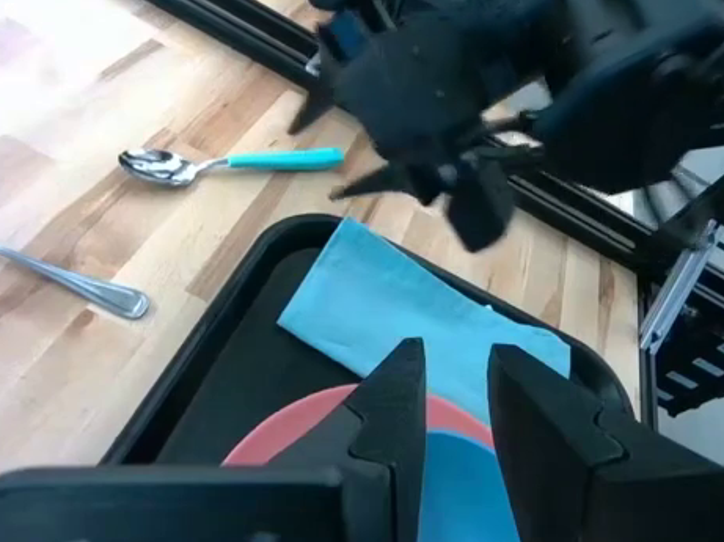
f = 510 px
Sorting the image centre and the spoon at (157, 165) by x ascending, which comes first, the object or the centre?
the object
Which gripper side, left or right, should face away from the spoon at (157, 165) for a sideways push, as the camera sees it?
right
